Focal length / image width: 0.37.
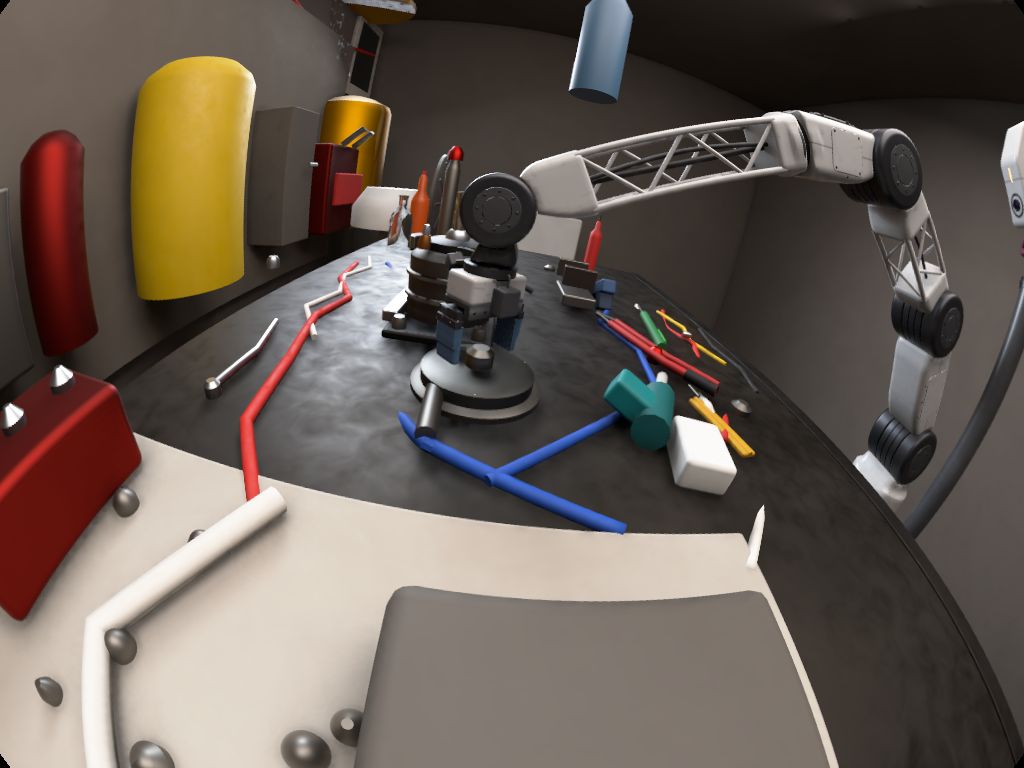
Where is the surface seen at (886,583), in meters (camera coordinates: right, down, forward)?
(0.549, 0.292, 0.305)

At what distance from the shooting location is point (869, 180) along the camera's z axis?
327mm

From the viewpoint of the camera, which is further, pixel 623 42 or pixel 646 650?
pixel 623 42

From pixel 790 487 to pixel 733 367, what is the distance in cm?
54.4

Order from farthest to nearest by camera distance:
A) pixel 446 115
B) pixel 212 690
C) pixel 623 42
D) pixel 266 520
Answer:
pixel 446 115 → pixel 623 42 → pixel 266 520 → pixel 212 690

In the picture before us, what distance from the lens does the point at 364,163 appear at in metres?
2.130

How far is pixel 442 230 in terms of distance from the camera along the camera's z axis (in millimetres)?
1733

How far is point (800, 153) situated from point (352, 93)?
3.177m

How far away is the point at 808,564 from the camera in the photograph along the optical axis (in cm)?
35.0

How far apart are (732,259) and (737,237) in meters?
0.240

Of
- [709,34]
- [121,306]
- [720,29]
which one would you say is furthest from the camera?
[709,34]

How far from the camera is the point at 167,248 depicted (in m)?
0.765

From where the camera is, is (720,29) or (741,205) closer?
(720,29)

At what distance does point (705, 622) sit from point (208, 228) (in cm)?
139.7

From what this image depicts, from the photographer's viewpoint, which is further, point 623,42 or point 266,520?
point 623,42

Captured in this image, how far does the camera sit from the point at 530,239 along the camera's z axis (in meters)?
3.101

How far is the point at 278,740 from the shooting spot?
13.4 cm

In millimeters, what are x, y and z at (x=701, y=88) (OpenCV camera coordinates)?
(1778, -2772, 2499)

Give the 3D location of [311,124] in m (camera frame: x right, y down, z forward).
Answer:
(-1.031, -1.335, 1.449)

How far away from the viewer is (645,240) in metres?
3.268

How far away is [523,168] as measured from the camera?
2974 millimetres

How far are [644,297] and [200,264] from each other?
1.676m

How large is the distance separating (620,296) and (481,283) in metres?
1.118
